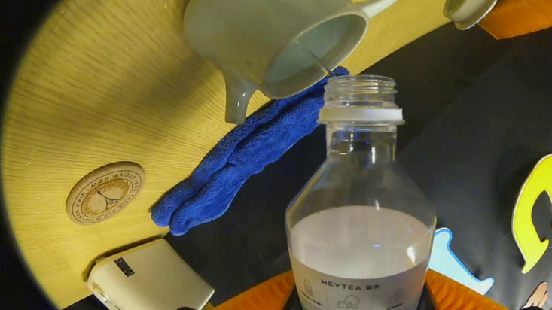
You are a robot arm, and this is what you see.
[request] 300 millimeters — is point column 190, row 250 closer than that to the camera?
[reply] no
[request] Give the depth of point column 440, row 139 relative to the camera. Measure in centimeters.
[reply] 35.8 centimeters
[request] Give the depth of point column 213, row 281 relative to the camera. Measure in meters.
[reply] 0.444 meters
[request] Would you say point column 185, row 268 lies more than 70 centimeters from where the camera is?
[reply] no
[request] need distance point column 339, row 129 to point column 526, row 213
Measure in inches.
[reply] 22.4 inches
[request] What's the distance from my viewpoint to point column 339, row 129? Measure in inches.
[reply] 3.5 inches
